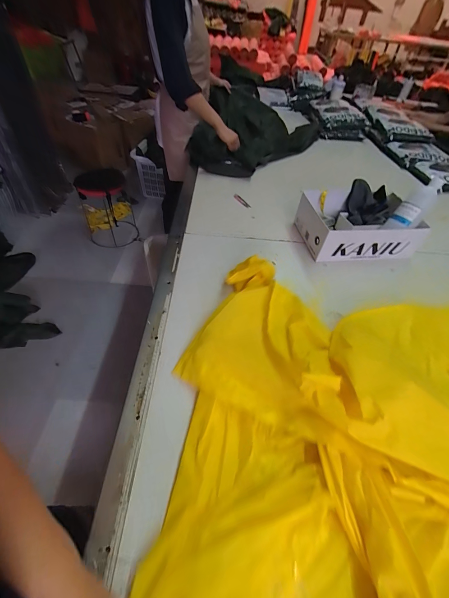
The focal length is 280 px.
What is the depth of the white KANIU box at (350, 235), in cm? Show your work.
Edges: (295, 227), (427, 224)
Real size: about 45.1 cm
Apparent size = sqrt((427 - 295)^2 + (227 - 224)^2) = 132 px
Distance = focal length * real size / apparent size = 280 * 45.1 / 132 = 95.7 cm
